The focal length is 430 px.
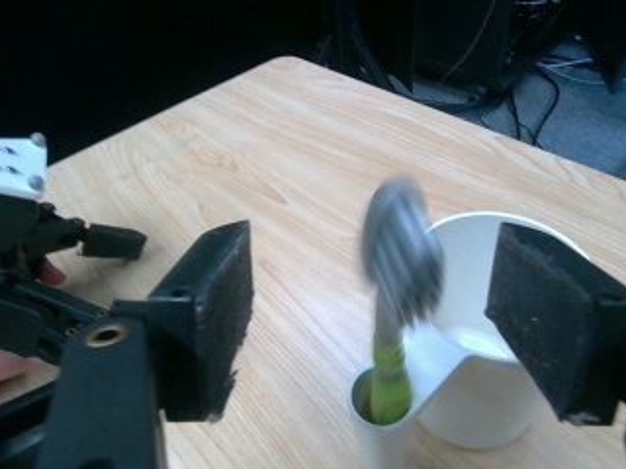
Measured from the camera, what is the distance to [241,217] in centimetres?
35.4

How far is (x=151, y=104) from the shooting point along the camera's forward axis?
996mm

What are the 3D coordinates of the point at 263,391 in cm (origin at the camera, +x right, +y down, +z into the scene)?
(-2.8, 9.1, 24.6)

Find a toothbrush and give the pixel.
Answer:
(396, 294)

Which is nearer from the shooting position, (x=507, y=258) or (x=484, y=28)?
(x=507, y=258)

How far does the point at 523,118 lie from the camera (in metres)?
1.454

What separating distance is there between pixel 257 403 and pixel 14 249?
156 millimetres

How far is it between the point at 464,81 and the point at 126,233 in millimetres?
1493

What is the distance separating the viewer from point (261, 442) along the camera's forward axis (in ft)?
0.744

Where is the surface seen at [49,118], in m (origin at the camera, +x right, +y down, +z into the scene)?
(-0.511, -0.227, 0.843)

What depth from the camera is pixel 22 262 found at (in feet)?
0.782

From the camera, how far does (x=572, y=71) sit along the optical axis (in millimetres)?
1635

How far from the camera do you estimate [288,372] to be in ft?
0.830

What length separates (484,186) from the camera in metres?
0.344

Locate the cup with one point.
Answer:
(488, 333)

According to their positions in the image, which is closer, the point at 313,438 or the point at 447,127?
the point at 313,438

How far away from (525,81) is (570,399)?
1.847 meters

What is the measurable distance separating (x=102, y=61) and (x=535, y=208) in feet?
2.904

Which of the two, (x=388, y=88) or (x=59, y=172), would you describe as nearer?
(x=59, y=172)
